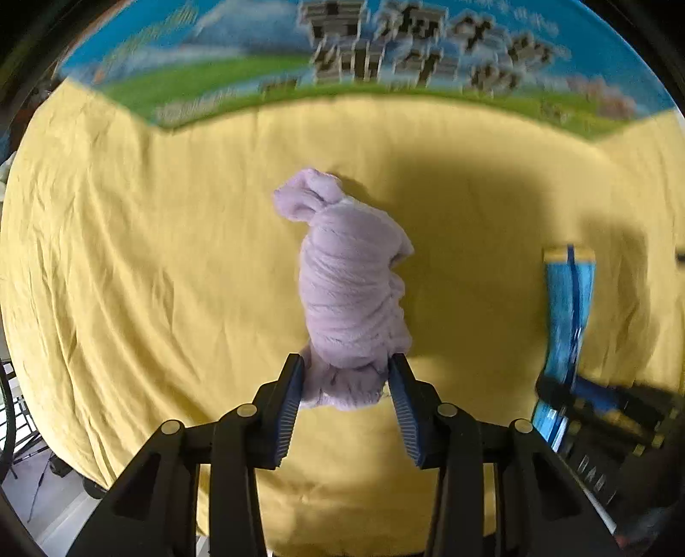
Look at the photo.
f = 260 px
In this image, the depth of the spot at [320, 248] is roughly 10 cm.
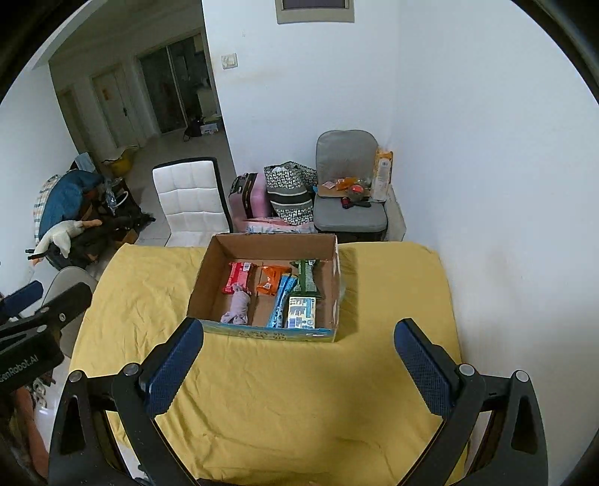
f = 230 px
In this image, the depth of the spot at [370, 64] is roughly 82 cm.
